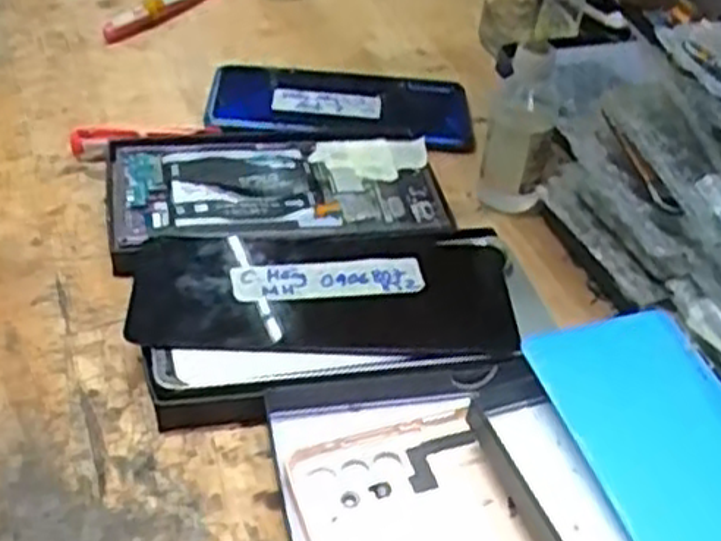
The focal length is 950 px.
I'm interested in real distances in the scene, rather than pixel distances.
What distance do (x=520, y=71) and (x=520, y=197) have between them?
6.7 cm

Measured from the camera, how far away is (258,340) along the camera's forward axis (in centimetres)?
39.1

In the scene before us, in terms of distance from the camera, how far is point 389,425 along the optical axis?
0.375 metres

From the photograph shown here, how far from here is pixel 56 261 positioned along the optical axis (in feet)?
1.449

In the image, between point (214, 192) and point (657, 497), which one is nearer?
point (657, 497)

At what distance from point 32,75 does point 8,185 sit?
4.88 inches

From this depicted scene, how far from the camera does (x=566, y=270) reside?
0.469m

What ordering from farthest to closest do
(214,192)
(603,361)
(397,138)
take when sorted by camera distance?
(397,138), (214,192), (603,361)

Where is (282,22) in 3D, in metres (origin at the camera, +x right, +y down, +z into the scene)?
(-0.051, -0.160, 0.615)

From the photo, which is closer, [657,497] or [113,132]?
[657,497]

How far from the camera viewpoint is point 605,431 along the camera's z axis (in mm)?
352

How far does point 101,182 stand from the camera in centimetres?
48.9

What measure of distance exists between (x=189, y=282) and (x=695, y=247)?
211mm

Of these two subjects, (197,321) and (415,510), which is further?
(197,321)

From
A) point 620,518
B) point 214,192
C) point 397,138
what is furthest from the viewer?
point 397,138

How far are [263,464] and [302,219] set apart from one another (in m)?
0.135

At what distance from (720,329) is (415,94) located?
0.255 meters

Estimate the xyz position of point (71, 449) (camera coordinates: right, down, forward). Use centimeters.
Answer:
(-11.0, 6.8, 36.5)

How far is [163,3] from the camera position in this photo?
0.599 metres

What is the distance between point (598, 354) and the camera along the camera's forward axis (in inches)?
14.51

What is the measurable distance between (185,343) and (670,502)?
0.637 feet

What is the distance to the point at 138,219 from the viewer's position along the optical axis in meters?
0.451

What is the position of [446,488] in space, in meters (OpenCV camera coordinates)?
(0.032, 0.082, 0.357)
